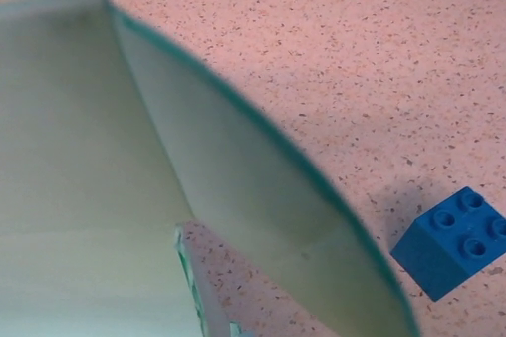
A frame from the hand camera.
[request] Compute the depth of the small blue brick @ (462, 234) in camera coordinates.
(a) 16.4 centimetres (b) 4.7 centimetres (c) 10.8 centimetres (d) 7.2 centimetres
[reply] a
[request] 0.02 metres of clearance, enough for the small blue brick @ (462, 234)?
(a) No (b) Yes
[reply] a
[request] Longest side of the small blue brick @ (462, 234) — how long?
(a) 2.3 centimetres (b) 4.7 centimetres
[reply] b
